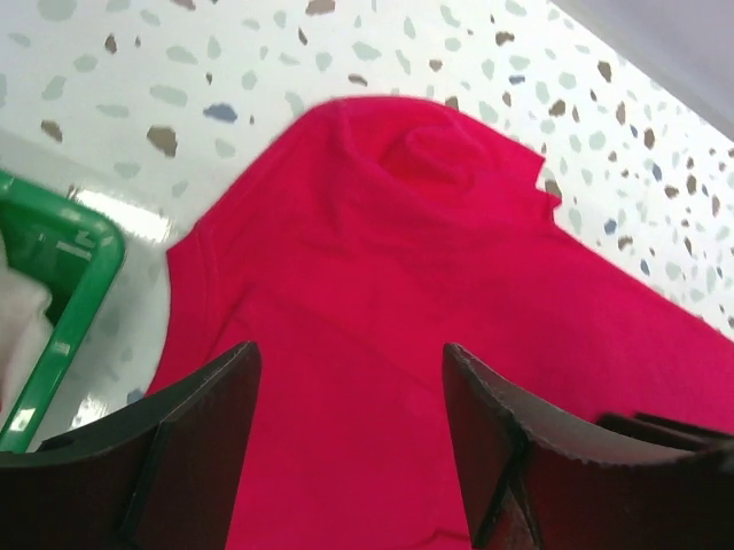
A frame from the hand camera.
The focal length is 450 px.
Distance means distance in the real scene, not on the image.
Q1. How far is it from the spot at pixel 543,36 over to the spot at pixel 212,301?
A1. approx. 337 millimetres

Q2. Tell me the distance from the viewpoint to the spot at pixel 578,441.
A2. approx. 72 millimetres

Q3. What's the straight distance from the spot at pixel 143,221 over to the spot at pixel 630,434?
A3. approx. 325 millimetres

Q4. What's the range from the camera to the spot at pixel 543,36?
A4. approx. 369 millimetres

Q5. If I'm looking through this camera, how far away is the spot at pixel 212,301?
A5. approx. 271 millimetres

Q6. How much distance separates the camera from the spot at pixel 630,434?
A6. approx. 279 millimetres

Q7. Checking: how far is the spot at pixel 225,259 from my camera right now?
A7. approx. 274 millimetres

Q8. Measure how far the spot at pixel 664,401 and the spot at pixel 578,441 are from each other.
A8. approx. 432 millimetres

